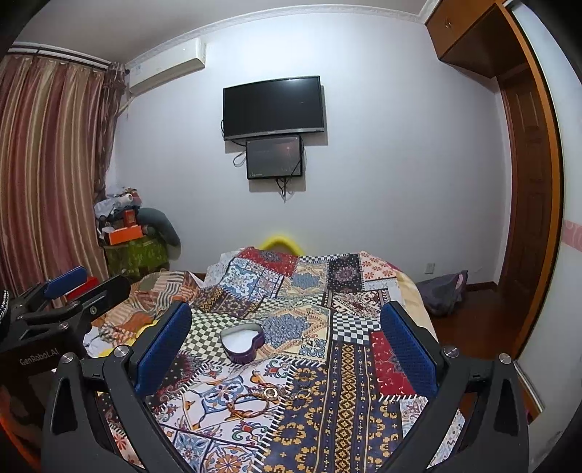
1. Check whether the distance from the camera to the point at (x=317, y=160) is below 2 ft.
a: Yes b: No
b: No
2. Check whether the distance from the camera to the point at (x=225, y=52) is below 2 ft.
a: Yes b: No
b: No
3. Check whether the distance from the camera to the point at (x=244, y=372) is below 0.5 ft.
a: Yes b: No
b: No
4. Check whether the distance from the camera to the point at (x=367, y=193) is below 7.6 ft.
a: Yes b: No
a: Yes
